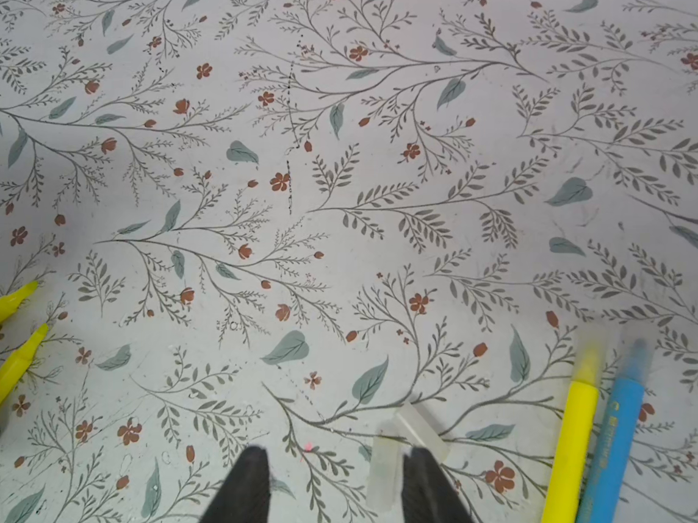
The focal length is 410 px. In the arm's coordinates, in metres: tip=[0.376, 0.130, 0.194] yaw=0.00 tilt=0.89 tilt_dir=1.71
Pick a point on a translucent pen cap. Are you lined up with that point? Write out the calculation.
Translucent pen cap: at (384, 473)
Spot straight below the gripper: (384, 449)
Offset right in the image ≈ -0.001 m
Offset up in the image ≈ -0.012 m
Image right, in the arm's axes = (cos(yaw), sin(yaw)) = (cos(0.00), sin(0.00)) = (1.000, 0.000)
Image up, in the arm's axes = (-sin(yaw), cos(yaw)) = (0.000, 1.000)
Move = offset right × image right + offset up × image up = -0.001 × (1.000, 0.000) + (-0.012) × (0.000, 1.000) = (-0.001, -0.012) m
Target = tip + move = (0.376, 0.130) + (-0.001, -0.012) = (0.375, 0.118) m
Length of the move = √((-0.001)² + (-0.012)²) = 0.012 m
Lined up (within 0.02 m)? 0.012 < 0.02, so yes
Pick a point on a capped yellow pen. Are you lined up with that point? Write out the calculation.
Capped yellow pen: at (569, 464)
Spot straight below the gripper: (384, 449)
Offset right in the image ≈ 0.104 m
Offset up in the image ≈ -0.005 m
Image right, in the arm's axes = (cos(yaw), sin(yaw)) = (cos(0.00), sin(0.00)) = (1.000, 0.000)
Image up, in the arm's axes = (-sin(yaw), cos(yaw)) = (0.000, 1.000)
Move = offset right × image right + offset up × image up = 0.104 × (1.000, 0.000) + (-0.005) × (0.000, 1.000) = (0.104, -0.005) m
Target = tip + move = (0.376, 0.130) + (0.104, -0.005) = (0.480, 0.125) m
Length of the move = √(0.104² + (-0.005)²) = 0.104 m
Lined up (within 0.02 m)? 0.104 ≥ 0.02, so no
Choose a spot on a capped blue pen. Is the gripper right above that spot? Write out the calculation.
Capped blue pen: at (607, 464)
Spot straight below the gripper: (384, 449)
Offset right in the image ≈ 0.124 m
Offset up in the image ≈ -0.005 m
Image right, in the arm's axes = (cos(yaw), sin(yaw)) = (cos(0.00), sin(0.00)) = (1.000, 0.000)
Image up, in the arm's axes = (-sin(yaw), cos(yaw)) = (0.000, 1.000)
Move = offset right × image right + offset up × image up = 0.124 × (1.000, 0.000) + (-0.005) × (0.000, 1.000) = (0.124, -0.005) m
Target = tip + move = (0.376, 0.130) + (0.124, -0.005) = (0.500, 0.125) m
Length of the move = √(0.124² + (-0.005)²) = 0.124 m
Lined up (within 0.02 m)? 0.124 ≥ 0.02, so no
